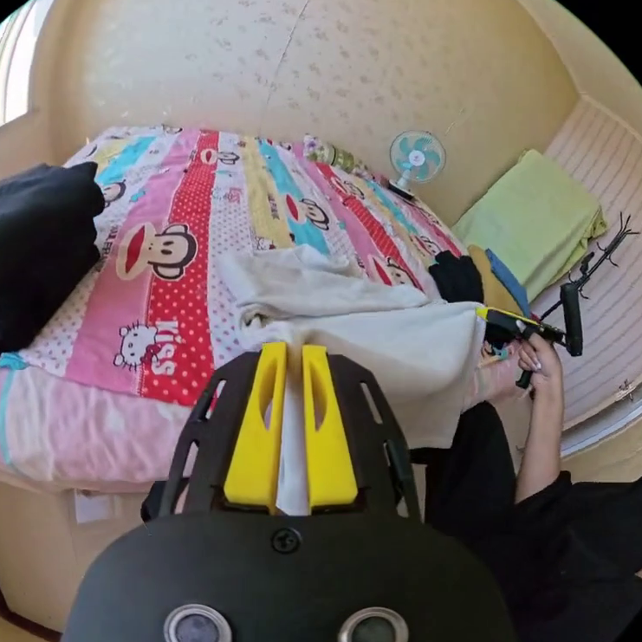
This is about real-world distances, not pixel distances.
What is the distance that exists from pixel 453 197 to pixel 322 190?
1890mm

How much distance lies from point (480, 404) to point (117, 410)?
961 mm

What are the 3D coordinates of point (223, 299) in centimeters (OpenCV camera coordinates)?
(-20.1, -4.8, 48.4)

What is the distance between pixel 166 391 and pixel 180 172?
0.910 meters

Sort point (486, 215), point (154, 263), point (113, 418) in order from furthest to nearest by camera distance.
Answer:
point (486, 215), point (154, 263), point (113, 418)

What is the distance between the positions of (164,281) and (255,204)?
1.522 ft

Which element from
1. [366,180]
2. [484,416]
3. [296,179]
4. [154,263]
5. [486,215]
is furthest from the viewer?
[486,215]

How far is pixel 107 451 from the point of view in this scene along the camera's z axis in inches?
9.28

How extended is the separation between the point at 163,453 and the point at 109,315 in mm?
282

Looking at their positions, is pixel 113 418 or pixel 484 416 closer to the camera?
pixel 113 418

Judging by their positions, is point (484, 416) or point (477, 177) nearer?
point (484, 416)

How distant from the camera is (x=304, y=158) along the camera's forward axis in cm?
143.8

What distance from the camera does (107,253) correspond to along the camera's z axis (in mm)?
440

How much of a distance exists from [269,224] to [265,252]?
7.74 inches

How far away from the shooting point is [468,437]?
1.973ft

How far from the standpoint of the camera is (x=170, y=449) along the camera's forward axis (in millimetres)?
285

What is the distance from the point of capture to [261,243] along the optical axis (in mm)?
656

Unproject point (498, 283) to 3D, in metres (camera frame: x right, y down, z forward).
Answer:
(0.720, -0.167, 0.850)

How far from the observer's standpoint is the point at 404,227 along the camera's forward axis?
4.280 feet

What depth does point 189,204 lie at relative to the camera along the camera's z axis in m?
0.663

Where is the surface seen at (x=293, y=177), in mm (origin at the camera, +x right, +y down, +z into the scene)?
(-127, -739, 1139)

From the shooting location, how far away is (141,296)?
0.411m

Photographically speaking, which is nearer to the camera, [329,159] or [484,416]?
[484,416]
